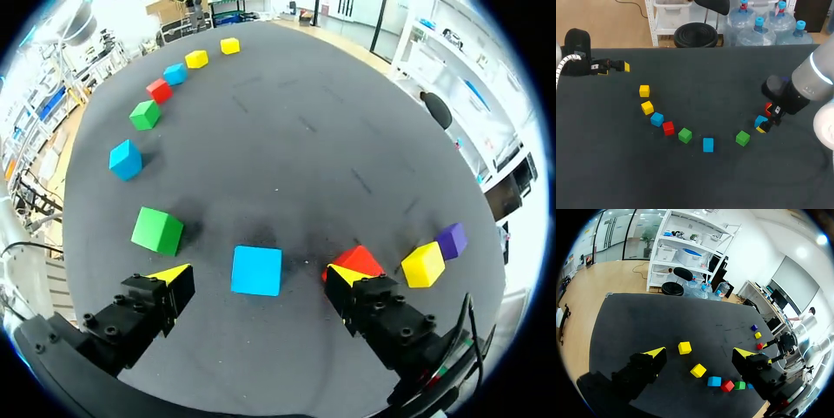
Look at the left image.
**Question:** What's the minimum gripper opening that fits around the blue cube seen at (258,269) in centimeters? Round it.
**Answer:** 3

